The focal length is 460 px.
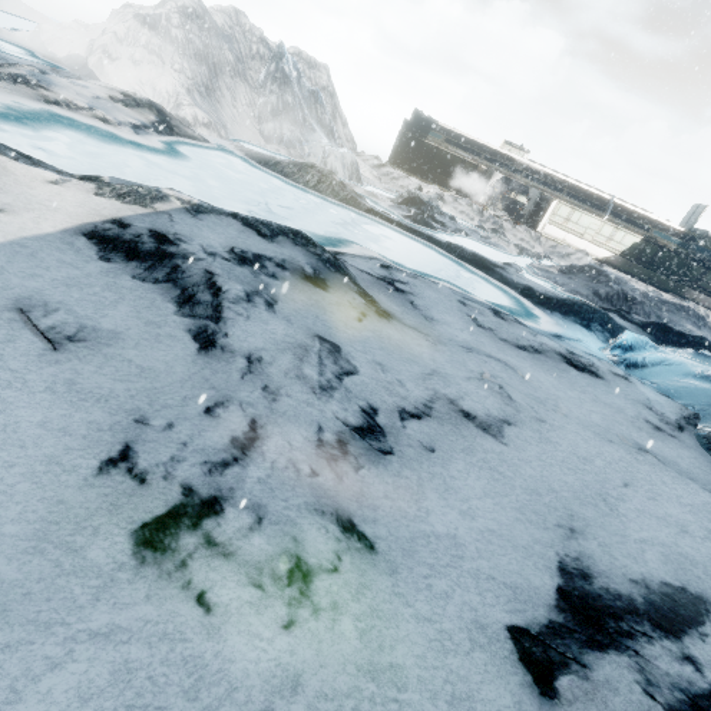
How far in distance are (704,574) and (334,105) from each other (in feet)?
124

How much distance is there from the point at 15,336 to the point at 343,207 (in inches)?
645

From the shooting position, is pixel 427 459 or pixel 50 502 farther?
pixel 427 459

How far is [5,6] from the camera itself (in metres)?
36.7

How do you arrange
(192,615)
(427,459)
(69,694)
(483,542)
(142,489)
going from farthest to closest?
(427,459) > (483,542) > (142,489) > (192,615) > (69,694)

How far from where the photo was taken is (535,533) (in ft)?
15.1

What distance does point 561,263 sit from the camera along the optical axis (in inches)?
1332

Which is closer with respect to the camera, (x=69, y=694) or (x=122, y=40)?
(x=69, y=694)

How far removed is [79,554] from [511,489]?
14.0 feet

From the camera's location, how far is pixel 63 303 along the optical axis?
4.71 meters

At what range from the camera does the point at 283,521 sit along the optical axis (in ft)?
10.9

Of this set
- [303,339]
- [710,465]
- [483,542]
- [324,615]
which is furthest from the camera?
[710,465]

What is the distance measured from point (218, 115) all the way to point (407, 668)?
2697cm

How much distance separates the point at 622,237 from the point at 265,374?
40.0 meters

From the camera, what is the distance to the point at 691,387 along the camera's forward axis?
11.7 metres

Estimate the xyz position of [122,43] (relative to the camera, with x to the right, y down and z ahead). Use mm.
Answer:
(-10898, -14484, 21940)

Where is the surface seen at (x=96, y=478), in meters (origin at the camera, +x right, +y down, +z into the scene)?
(-1.83, 0.87, 3.15)

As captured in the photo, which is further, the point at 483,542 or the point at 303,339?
the point at 303,339

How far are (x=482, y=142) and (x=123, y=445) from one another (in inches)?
1727

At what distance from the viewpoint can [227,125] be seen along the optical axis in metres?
24.7

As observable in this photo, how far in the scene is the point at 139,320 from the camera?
195 inches

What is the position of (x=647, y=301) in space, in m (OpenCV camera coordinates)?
(14.64, -2.65, 23.65)

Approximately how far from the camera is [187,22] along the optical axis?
922 inches
